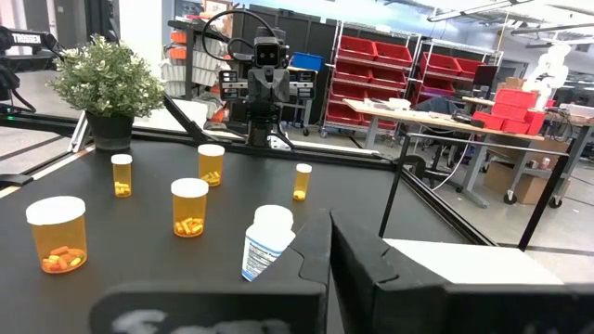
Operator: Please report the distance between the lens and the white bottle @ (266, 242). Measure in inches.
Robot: 12
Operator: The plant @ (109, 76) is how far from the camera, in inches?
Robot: 21
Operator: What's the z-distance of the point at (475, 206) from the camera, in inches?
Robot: 114
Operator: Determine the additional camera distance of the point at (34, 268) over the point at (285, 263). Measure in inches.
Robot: 9
